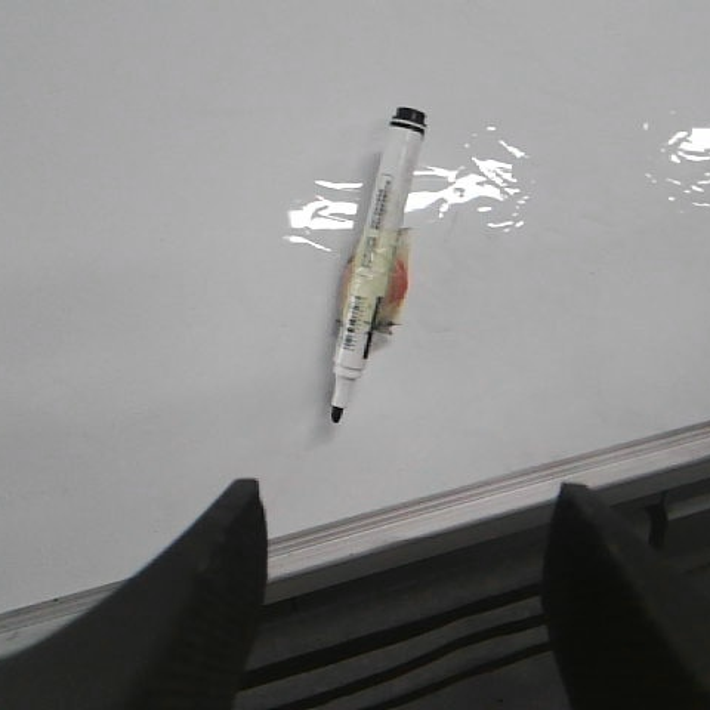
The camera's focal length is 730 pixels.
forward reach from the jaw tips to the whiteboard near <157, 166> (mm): 215
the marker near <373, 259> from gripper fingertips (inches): 8.0
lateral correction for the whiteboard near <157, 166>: left
